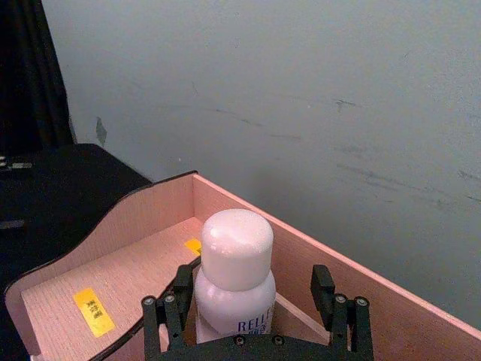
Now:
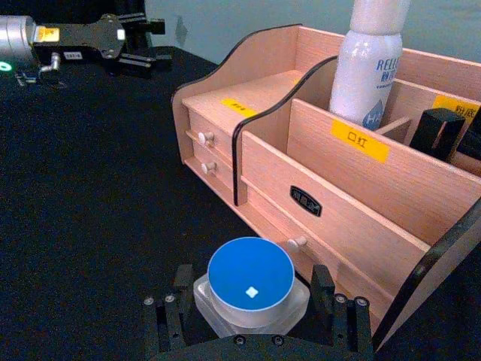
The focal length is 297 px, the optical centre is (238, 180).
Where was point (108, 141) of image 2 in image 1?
out of view
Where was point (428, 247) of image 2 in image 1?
out of view
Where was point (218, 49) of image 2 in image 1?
[135, 155]
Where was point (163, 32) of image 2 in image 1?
[32, 175]
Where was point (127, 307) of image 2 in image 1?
out of view
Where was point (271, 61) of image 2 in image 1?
[160, 216]
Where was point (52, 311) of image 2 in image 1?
out of view
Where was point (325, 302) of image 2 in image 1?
on the gripper
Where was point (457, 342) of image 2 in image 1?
out of view
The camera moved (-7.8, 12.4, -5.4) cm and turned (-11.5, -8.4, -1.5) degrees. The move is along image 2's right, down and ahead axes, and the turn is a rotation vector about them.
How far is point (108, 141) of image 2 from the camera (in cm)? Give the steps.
Same point in image 1: out of view, so can't triangulate
Depth by eye ≈ 42.1 cm
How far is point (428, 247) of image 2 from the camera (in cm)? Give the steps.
Same point in image 1: out of view, so can't triangulate
Depth by eye ≈ 14.9 cm
